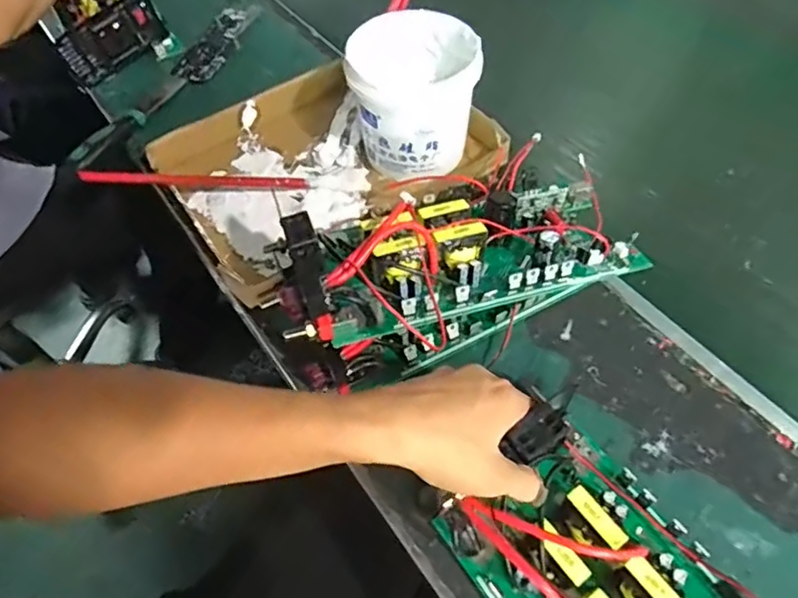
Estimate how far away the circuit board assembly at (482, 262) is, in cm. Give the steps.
Opposite edges: (291, 350), (638, 235)
Real span ≈ 29.6 cm
Span in pixels = √((638 − 291)² + (350 − 235)²) = 366 px
Focal length ≈ 560 px
Depth = focal length × real span ÷ span in pixels = 560 × 29.6 ÷ 366 = 45.3 cm
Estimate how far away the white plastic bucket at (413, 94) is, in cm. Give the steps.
Opposite edges: (410, 9), (410, 179)
Real span ≈ 16.9 cm
Span in pixels = 179 − 9 = 170 px
Depth = focal length × real span ÷ span in pixels = 560 × 16.9 ÷ 170 = 55.7 cm
